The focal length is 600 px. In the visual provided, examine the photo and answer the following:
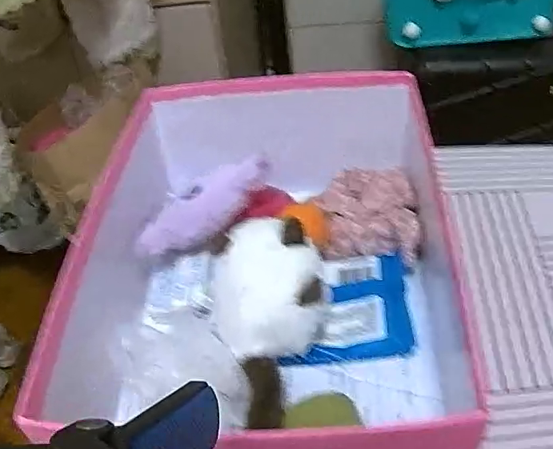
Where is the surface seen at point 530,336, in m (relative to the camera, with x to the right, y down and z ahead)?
(0.167, 0.075, 0.366)

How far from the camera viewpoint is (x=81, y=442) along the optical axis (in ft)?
0.32

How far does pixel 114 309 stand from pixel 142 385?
0.06 metres

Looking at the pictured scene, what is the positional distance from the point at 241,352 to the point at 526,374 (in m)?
0.18

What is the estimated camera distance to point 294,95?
17.43 inches

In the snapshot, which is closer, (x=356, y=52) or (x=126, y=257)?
(x=126, y=257)

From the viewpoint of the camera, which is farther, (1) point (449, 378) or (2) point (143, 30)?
(2) point (143, 30)

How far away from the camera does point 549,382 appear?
337 mm

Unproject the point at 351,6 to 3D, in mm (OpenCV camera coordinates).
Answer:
(133, -426, 1106)

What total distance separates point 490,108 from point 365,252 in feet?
2.23

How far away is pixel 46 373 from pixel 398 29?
0.85 m

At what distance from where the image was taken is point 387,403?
34.0 cm

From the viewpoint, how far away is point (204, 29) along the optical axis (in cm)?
129.1

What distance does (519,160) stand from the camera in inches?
20.11

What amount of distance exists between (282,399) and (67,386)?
11.9 centimetres

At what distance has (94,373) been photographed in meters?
0.32

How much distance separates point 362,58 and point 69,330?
1.00 m

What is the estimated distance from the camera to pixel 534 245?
42.9 centimetres

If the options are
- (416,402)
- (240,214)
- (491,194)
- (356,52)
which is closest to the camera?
(416,402)

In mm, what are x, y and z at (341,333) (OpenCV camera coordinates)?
(40, 68, 370)

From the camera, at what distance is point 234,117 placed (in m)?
0.46

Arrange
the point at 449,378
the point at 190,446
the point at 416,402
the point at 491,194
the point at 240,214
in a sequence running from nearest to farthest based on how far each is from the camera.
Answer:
the point at 190,446 → the point at 449,378 → the point at 416,402 → the point at 240,214 → the point at 491,194
